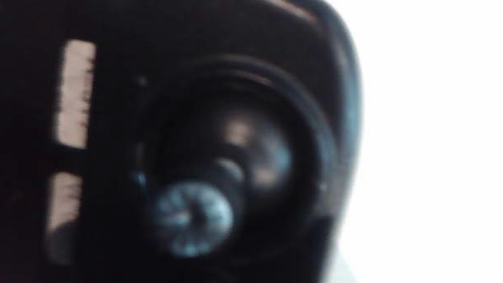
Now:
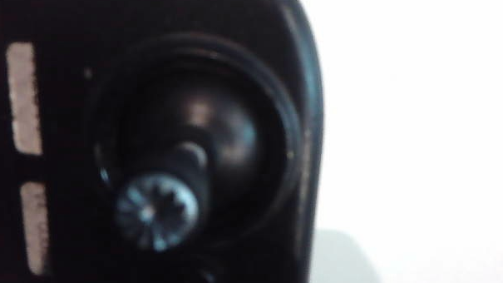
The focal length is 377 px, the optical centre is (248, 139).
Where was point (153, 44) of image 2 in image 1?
moved
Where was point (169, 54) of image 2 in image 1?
moved
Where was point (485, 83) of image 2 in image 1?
out of view
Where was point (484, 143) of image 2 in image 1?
out of view
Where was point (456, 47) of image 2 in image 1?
out of view
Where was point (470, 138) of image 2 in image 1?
out of view
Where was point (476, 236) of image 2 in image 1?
out of view
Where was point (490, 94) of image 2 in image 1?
out of view
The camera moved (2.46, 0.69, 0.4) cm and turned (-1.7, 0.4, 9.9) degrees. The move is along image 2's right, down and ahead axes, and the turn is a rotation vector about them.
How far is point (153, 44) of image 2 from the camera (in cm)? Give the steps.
Same point in image 1: it moved, so can't triangulate
Depth by eye ≈ 6.7 cm
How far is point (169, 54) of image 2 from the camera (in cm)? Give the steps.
Same point in image 1: it moved, so can't triangulate
Depth by eye ≈ 6.7 cm
